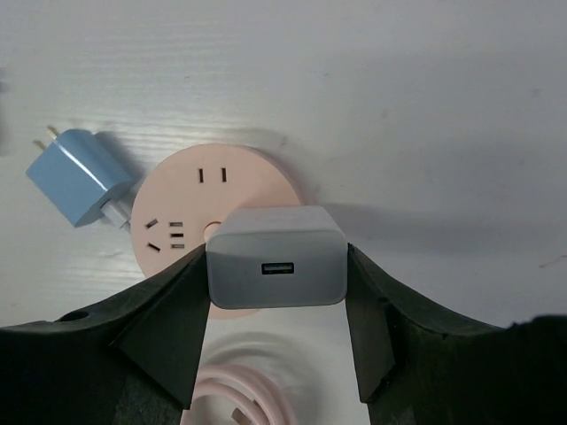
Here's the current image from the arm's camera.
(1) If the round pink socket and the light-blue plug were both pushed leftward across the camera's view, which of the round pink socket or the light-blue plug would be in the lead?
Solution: The light-blue plug.
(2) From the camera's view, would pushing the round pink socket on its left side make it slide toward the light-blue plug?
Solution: No.
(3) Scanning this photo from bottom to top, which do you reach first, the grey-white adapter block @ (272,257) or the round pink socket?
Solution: The grey-white adapter block.
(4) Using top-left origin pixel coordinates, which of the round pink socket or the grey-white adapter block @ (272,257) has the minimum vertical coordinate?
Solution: The round pink socket.
